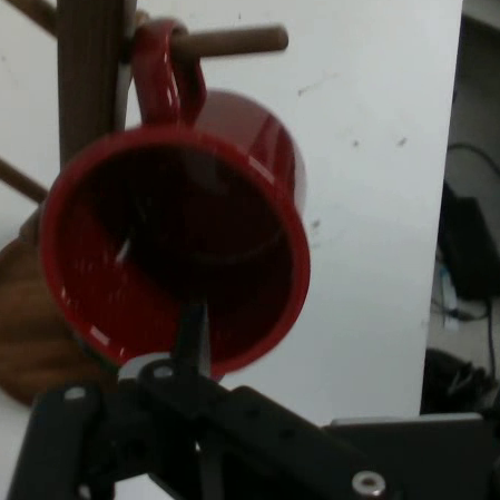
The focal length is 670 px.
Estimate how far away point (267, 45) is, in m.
0.236
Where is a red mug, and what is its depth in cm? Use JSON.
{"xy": [174, 213], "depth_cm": 30.2}
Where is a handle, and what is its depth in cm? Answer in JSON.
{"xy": [169, 85], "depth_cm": 23.6}
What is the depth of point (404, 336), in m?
0.520
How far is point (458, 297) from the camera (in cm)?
123.6
